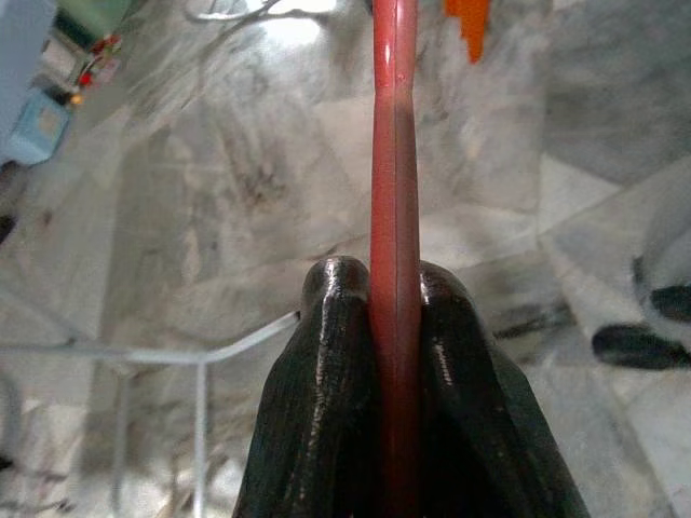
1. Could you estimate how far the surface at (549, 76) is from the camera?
97.1 centimeters
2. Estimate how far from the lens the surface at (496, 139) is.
95.7 centimeters
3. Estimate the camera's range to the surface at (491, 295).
82.5 centimeters
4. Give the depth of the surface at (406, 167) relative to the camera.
8.7 centimeters
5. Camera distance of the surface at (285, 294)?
102.3 centimeters
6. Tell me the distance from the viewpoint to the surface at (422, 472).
6.1 centimeters
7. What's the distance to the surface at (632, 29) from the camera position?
94.1 centimeters
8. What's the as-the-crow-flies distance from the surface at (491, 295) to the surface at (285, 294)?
46.1 centimeters
